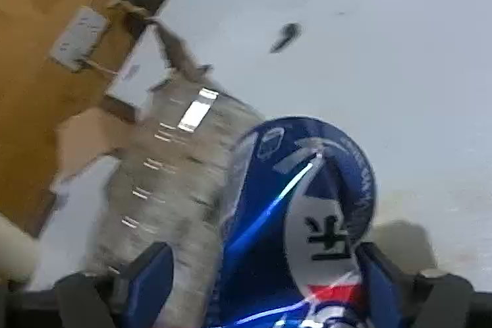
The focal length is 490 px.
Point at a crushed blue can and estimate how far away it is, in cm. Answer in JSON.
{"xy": [286, 311], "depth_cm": 11.4}
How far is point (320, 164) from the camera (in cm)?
12.7
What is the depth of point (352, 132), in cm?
23.1
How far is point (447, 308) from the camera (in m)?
0.08
